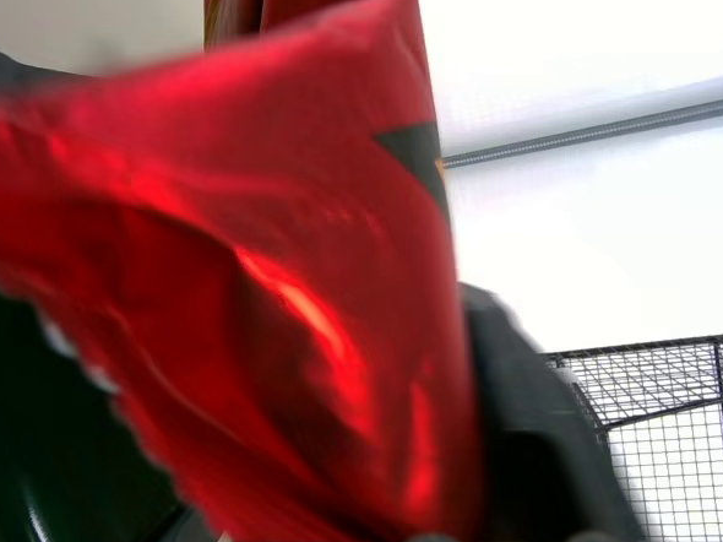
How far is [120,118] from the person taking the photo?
0.074m

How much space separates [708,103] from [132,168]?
3.085 feet

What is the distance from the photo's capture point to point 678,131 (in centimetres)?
77.2

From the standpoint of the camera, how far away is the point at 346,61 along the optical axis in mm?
77

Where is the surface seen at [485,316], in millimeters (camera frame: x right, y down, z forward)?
(19, 7, 75)

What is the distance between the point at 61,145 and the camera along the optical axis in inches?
2.90

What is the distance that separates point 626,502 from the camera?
0.061m

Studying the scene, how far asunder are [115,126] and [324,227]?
3.6 cm

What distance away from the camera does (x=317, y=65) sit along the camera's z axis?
0.077 m

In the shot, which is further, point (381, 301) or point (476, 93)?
point (476, 93)

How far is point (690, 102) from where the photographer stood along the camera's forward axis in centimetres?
77.0

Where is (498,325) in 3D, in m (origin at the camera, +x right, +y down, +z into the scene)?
(0.021, 0.008, 0.074)

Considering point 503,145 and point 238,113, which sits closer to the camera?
point 238,113

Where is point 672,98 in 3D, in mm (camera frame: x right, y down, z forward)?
(506, -282, 772)

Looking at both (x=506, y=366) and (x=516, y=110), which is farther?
(x=516, y=110)

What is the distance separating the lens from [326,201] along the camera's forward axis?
0.082 metres

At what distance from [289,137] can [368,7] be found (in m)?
0.024

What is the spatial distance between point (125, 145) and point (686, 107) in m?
0.926

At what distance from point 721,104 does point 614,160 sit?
0.178 metres

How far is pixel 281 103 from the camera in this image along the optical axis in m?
0.081
